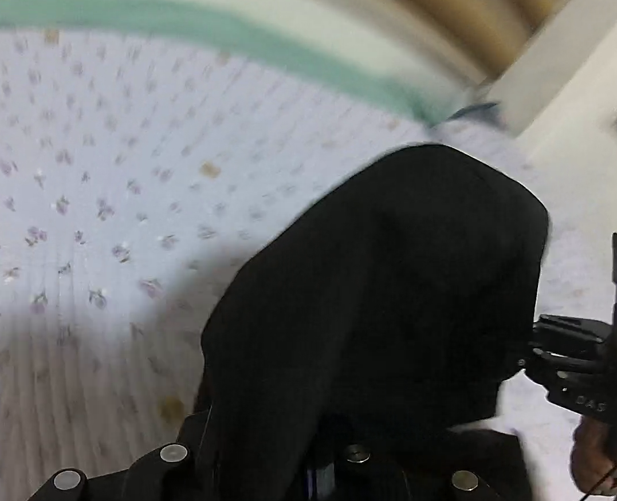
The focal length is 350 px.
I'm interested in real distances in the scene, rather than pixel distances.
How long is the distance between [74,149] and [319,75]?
1.484ft

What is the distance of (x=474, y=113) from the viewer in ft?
2.627

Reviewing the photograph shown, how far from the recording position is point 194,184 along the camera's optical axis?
1.070ft

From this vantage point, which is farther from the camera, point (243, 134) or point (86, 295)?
point (243, 134)

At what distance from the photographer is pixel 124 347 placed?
20.8 centimetres

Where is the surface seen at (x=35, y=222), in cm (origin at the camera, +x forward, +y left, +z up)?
(21.3, 20.7, 2.8)

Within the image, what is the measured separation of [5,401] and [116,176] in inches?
8.33

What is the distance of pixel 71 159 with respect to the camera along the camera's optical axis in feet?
0.848

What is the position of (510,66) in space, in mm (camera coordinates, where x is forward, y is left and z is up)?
(742, -548, 504)

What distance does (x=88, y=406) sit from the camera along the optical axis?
0.558ft

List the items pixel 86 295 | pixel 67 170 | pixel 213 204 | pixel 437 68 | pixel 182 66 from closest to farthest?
pixel 86 295
pixel 67 170
pixel 213 204
pixel 182 66
pixel 437 68

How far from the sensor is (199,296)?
264 millimetres

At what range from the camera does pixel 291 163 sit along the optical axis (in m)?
0.431

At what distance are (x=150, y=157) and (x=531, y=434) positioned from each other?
0.613 metres

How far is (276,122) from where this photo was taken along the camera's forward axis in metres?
0.457

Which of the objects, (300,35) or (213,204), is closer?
(213,204)

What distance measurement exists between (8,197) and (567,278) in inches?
33.60

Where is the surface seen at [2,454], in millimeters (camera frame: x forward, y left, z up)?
(118, 174, -113)

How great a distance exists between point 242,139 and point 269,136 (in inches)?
1.80

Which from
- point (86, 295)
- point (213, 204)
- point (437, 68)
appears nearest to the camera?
point (86, 295)

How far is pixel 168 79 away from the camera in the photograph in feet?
1.240

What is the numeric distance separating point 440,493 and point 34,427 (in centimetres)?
21.3

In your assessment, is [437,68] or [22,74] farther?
[437,68]
